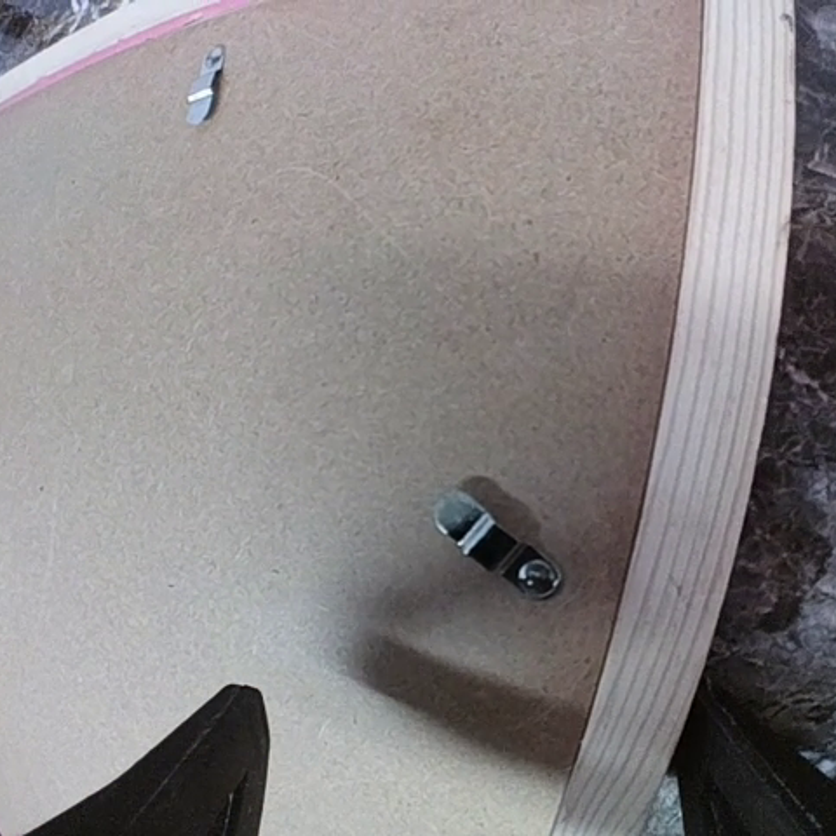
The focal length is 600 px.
For the fingertips to be even with the small metal clip at column 204, row 87, the arm must advance 3.9 inches.
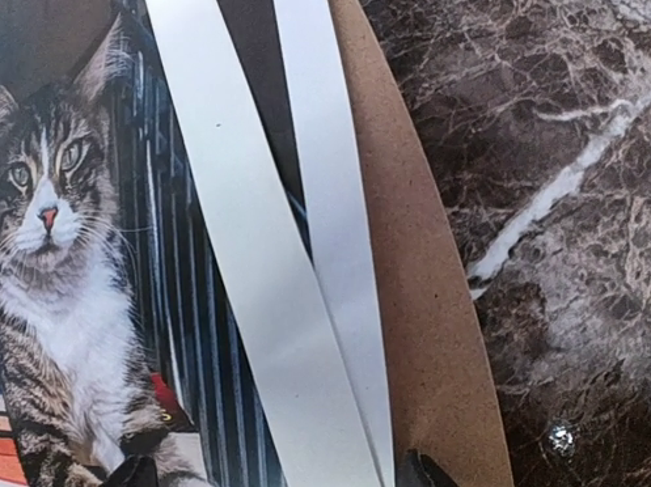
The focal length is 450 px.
For the fingertips to be even with the cat at column 83, row 407, the arm must advance 1.9 inches.
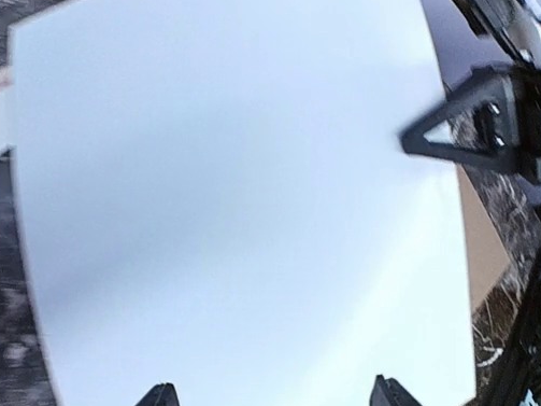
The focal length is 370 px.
For the fingertips to be even with the sheet at column 237, row 240, the arm must advance 5.4 inches.
